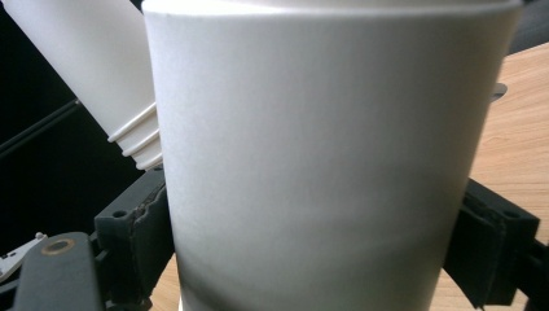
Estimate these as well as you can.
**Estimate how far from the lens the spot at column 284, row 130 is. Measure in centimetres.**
4.7

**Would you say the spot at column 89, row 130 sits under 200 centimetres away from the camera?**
yes

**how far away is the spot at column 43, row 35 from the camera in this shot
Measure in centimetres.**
18.0

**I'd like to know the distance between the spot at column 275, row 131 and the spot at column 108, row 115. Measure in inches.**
7.5

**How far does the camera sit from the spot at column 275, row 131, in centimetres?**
4.7

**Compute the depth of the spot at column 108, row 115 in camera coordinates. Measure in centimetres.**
19.6

